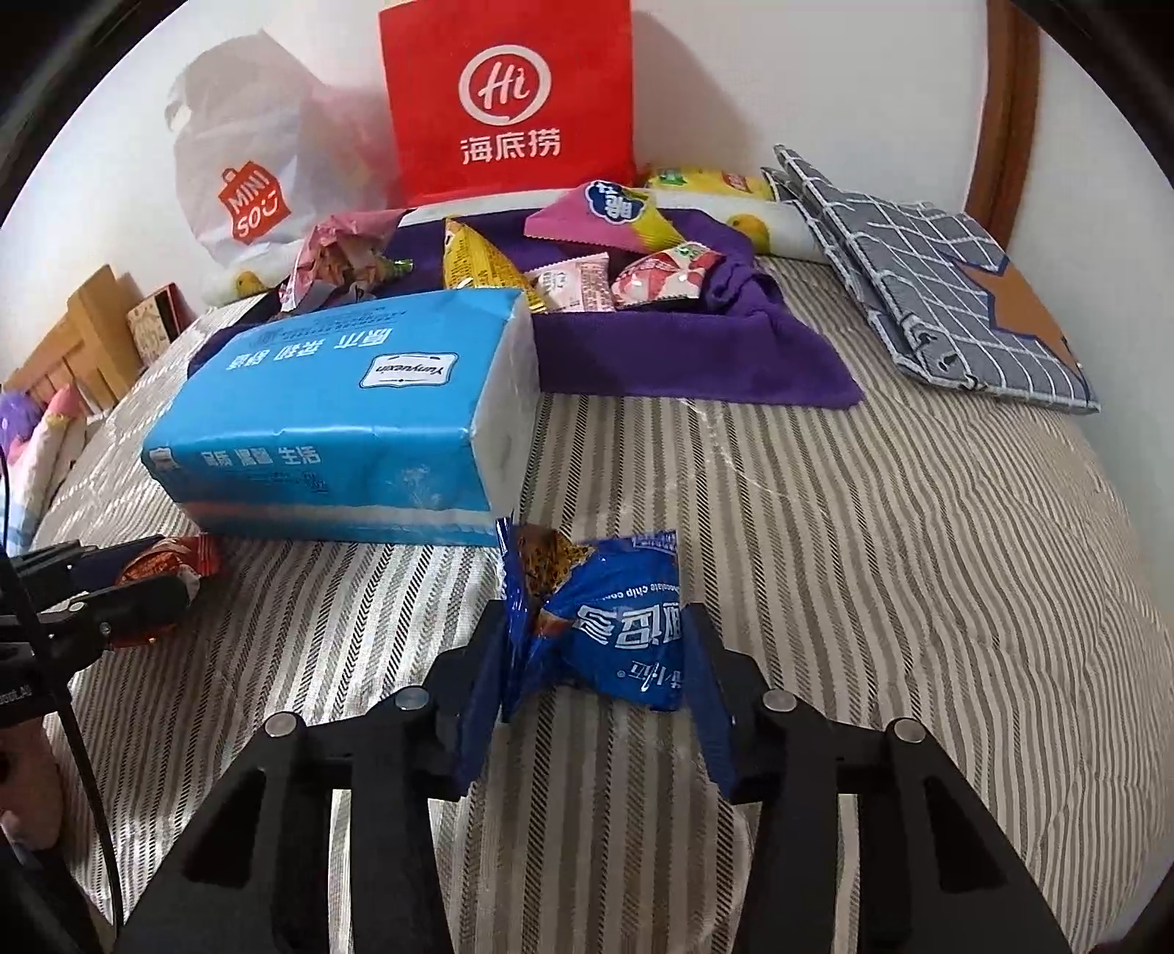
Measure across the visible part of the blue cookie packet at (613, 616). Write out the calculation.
Real span ≈ 4.3 cm
Edges: (507, 620), (678, 615)
Span in pixels = √((678 - 507)² + (620 - 615)²) = 171 px
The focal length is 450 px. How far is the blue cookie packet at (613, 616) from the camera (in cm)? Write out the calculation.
Depth = focal length · real span / span in pixels = 450 · 4.3 / 171 = 11.3 cm
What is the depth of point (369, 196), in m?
0.344
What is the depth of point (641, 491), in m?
0.162
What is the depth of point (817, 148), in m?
0.356
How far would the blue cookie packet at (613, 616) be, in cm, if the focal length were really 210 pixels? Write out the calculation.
Depth = focal length · real span / span in pixels = 210 · 4.3 / 171 = 5.3 cm
